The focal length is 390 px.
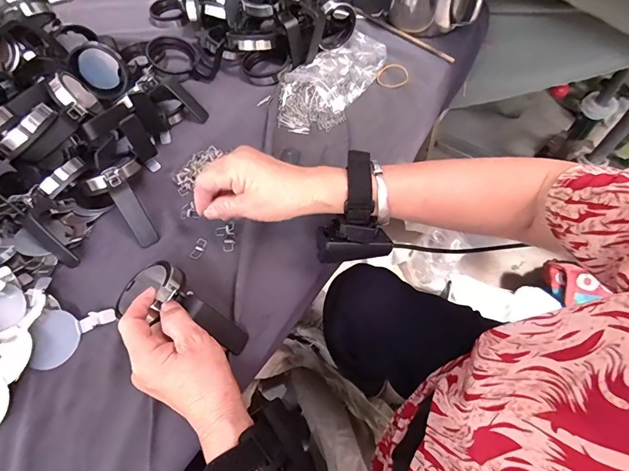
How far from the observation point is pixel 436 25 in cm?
63.3

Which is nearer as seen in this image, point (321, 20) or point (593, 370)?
point (593, 370)

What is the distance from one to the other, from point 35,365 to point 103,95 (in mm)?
360

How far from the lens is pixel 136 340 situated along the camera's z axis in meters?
0.316

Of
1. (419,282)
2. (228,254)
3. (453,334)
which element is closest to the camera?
(228,254)

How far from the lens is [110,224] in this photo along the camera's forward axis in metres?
0.462

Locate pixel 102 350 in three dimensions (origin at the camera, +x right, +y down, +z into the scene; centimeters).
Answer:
(-20.9, 11.3, 38.8)

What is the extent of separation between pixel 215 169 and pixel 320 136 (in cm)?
21.4

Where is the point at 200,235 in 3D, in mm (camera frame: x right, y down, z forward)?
(-131, 0, 450)

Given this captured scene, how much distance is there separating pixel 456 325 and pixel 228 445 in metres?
0.323

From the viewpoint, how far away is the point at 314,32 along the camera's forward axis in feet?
1.865

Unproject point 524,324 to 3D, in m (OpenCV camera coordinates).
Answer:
(0.155, 0.066, 0.289)

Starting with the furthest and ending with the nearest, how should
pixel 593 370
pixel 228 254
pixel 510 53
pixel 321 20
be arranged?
pixel 510 53 > pixel 321 20 > pixel 228 254 > pixel 593 370

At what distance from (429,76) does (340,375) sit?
50.1cm

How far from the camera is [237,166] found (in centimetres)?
34.3

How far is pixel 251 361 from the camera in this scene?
0.381 metres

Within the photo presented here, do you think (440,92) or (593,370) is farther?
(440,92)

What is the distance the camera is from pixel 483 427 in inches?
10.09

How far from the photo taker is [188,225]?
1.499ft

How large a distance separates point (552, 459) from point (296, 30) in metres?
0.559

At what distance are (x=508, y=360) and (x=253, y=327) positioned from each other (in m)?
0.232

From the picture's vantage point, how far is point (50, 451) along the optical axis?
1.113 ft
